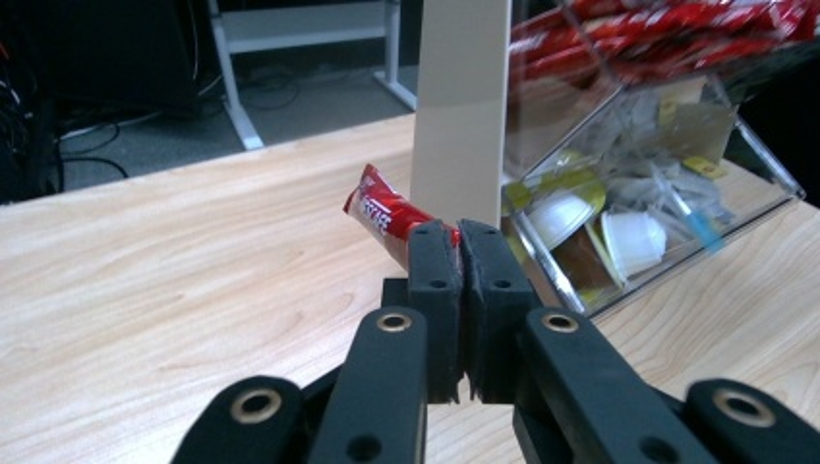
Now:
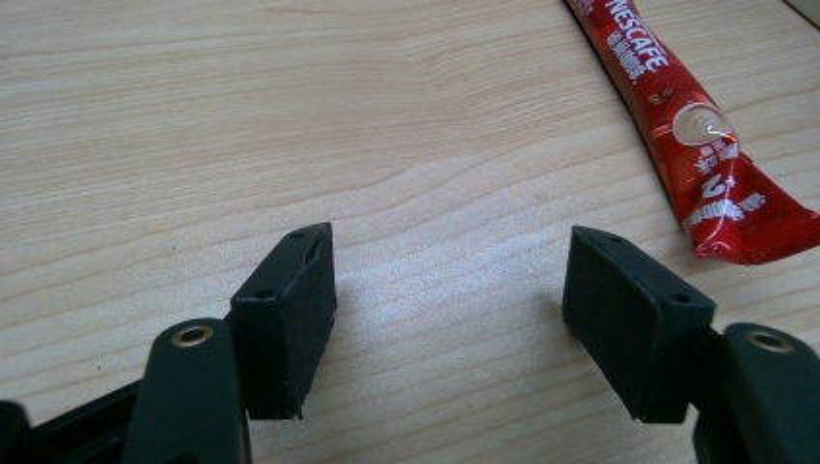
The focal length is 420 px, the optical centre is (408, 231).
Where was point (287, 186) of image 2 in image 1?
out of view
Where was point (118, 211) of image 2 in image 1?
out of view
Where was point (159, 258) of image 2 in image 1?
out of view
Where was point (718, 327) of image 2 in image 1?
on the gripper
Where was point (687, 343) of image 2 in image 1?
on the gripper
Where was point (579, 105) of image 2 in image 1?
hidden
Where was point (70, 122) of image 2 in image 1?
out of view
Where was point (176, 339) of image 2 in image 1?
on the gripper
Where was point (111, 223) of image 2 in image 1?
out of view
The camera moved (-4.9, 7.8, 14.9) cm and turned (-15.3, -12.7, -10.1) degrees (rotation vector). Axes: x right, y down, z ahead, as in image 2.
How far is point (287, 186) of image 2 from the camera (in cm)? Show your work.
In image 1: out of view, so can't triangulate
Depth by eye ≈ 12.7 cm
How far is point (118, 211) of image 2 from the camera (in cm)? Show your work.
In image 1: out of view, so can't triangulate
Depth by eye ≈ 12.2 cm
